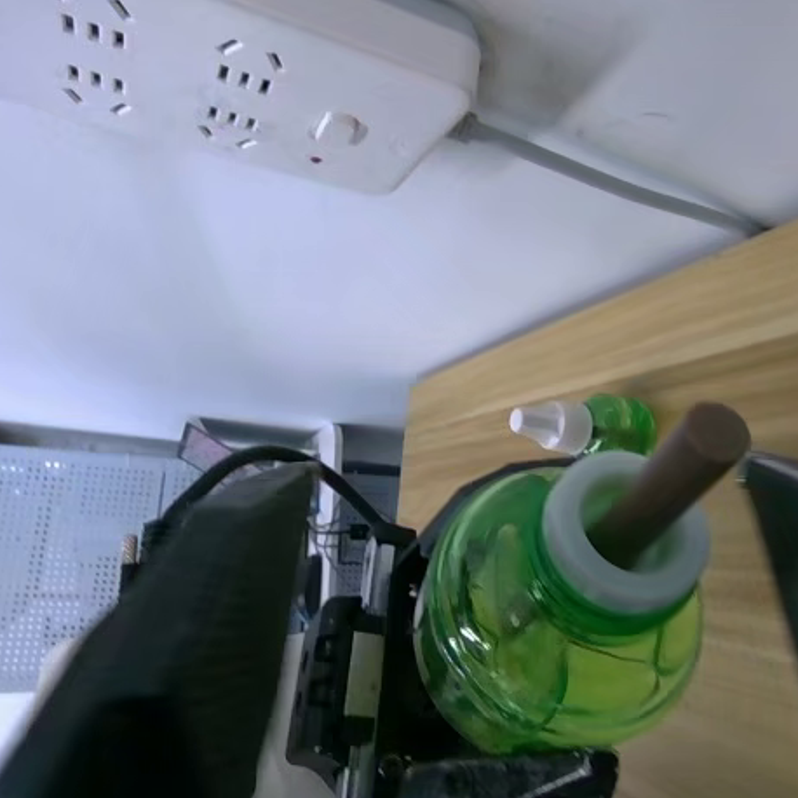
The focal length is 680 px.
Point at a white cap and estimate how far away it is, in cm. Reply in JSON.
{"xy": [560, 427], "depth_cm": 36.0}
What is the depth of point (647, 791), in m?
0.331
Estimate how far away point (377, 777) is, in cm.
14.1
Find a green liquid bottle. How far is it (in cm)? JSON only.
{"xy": [601, 424], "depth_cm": 36.3}
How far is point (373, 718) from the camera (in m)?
0.146
